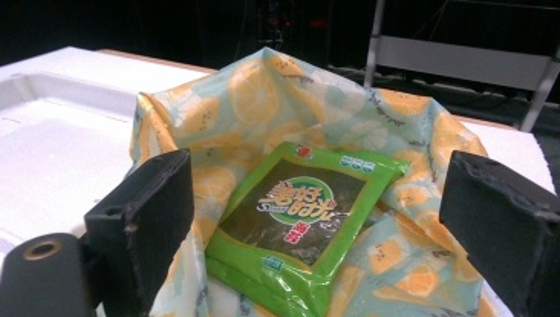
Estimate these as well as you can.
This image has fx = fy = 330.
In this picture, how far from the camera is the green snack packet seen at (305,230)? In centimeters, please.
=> Approx. 23.1 centimeters
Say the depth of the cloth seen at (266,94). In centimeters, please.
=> Approx. 24.7 centimeters
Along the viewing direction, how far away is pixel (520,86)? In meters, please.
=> Approx. 1.568 meters
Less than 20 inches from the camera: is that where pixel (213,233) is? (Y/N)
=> Y
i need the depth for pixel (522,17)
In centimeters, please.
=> Approx. 147.9 centimeters
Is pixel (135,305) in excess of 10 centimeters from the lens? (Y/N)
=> N
